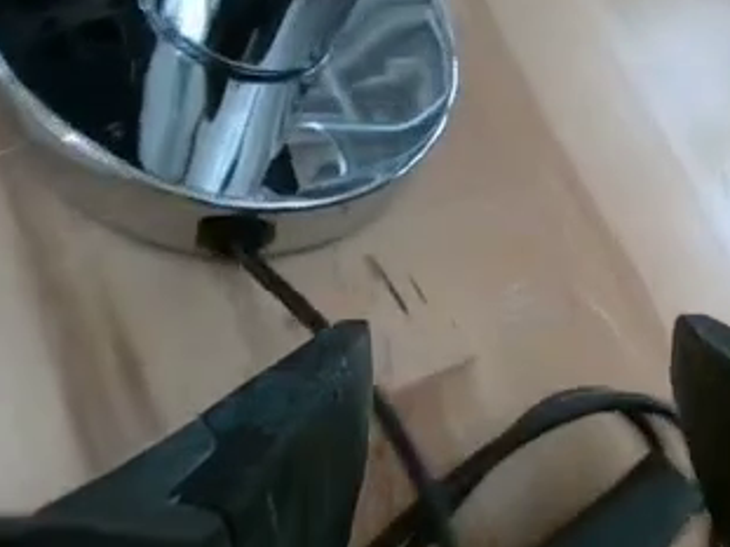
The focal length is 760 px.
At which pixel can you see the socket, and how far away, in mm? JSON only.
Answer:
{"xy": [219, 64], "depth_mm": 145}

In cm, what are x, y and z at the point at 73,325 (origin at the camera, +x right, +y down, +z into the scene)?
(-4.9, 0.9, 14.0)

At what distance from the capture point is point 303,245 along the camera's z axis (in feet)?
0.52

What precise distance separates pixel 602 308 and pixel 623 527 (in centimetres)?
5.1

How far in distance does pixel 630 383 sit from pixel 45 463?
0.12m

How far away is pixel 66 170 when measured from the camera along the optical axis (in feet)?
0.47

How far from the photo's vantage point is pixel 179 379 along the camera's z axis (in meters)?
0.14

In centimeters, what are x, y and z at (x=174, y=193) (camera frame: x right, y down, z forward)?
(-3.3, -1.4, 13.9)

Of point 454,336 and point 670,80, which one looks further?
point 670,80

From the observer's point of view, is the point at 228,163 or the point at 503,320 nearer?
the point at 228,163

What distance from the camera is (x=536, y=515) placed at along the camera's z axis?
15.5cm

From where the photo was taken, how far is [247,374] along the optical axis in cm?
14.7

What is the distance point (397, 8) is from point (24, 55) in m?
0.08

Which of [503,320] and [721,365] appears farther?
[503,320]

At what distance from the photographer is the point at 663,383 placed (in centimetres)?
17.7

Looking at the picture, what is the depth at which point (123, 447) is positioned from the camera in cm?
13.5

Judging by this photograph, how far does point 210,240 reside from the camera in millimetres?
147
